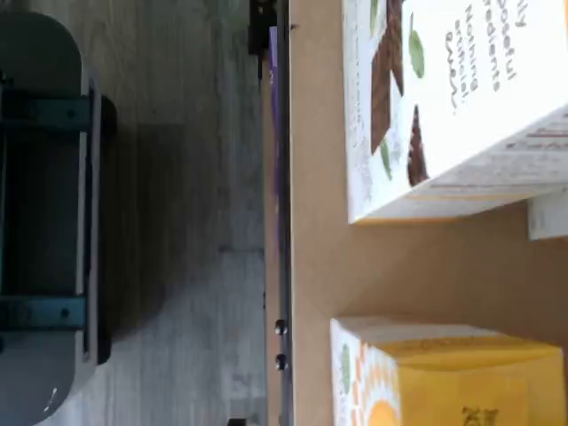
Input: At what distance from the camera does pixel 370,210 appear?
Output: approximately 22.3 cm
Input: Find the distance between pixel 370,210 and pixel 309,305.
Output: approximately 7.0 cm
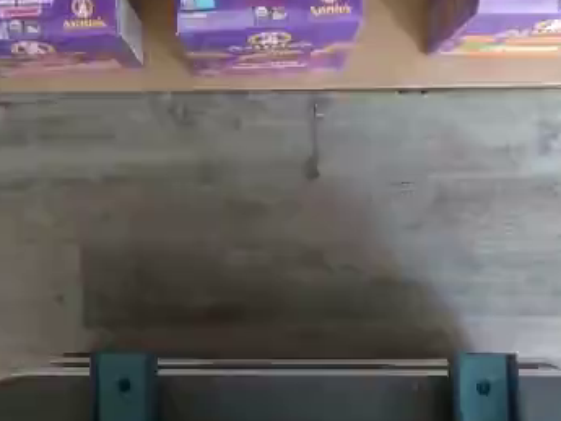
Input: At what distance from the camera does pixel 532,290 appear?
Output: approximately 101.1 cm
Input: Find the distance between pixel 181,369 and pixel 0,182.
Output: approximately 42.2 cm
